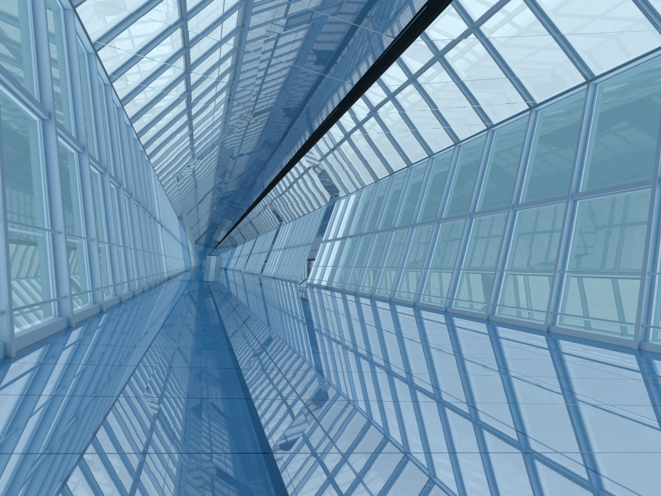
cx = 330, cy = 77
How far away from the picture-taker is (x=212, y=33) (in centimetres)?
833

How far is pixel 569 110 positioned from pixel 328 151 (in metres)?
36.4

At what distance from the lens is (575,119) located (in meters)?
44.7

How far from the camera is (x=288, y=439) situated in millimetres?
2403

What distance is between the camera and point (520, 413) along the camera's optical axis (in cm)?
316

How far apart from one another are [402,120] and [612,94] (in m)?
41.9

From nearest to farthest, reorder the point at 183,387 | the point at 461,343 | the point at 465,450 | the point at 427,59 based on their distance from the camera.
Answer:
the point at 465,450 < the point at 183,387 < the point at 461,343 < the point at 427,59

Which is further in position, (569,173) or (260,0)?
(569,173)

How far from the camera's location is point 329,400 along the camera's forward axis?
3188mm

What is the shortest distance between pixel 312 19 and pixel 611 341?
19.7 ft

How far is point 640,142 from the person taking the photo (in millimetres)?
45500

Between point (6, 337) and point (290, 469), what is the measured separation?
114 inches

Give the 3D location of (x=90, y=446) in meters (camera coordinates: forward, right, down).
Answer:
(2.16, -0.95, 1.46)

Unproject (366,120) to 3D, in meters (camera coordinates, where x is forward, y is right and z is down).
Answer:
(11.30, 0.74, 0.89)

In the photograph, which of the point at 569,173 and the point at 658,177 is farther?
the point at 569,173

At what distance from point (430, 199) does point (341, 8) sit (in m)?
31.1

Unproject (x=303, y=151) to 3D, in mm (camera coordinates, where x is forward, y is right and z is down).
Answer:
(14647, -718, 1978)

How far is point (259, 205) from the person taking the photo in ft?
88.3

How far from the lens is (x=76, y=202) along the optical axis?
17.9 metres

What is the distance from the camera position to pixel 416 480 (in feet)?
6.61

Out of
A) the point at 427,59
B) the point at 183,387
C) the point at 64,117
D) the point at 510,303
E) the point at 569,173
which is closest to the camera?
the point at 183,387

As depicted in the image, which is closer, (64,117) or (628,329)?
(64,117)

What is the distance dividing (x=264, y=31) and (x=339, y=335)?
4.07 meters
